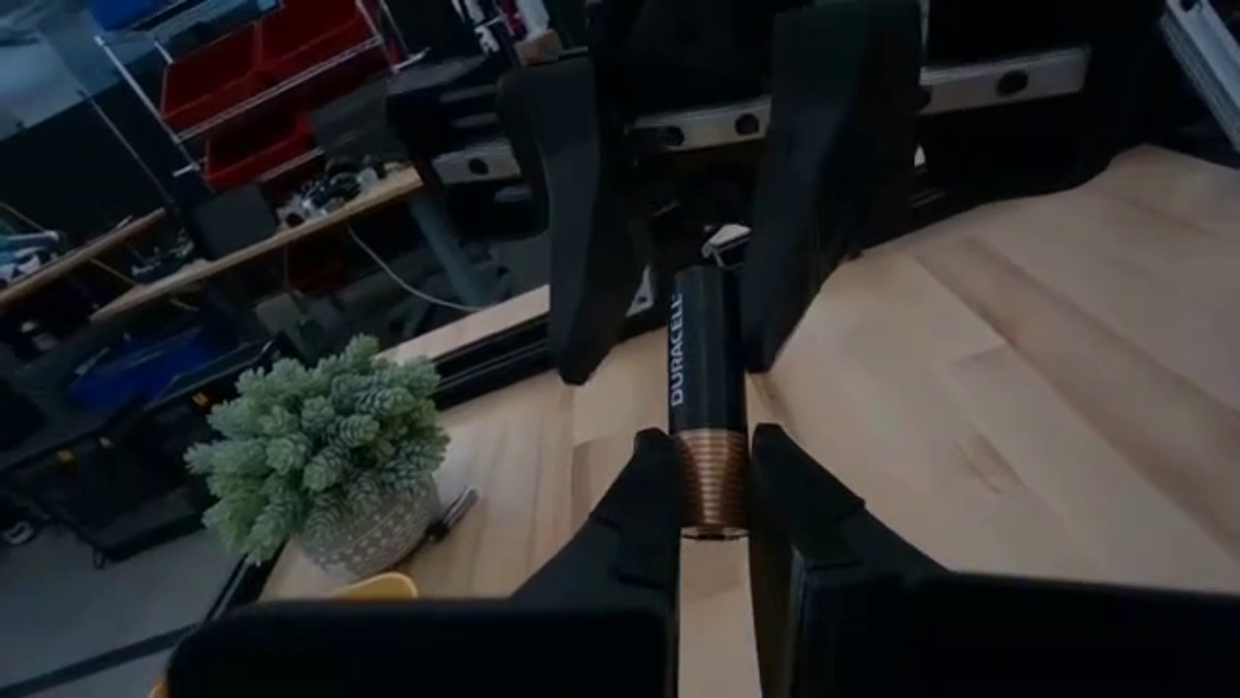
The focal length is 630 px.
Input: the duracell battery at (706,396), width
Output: Approximately 1.3 centimetres.
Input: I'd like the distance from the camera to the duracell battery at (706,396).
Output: I'd estimate 10.5 centimetres.
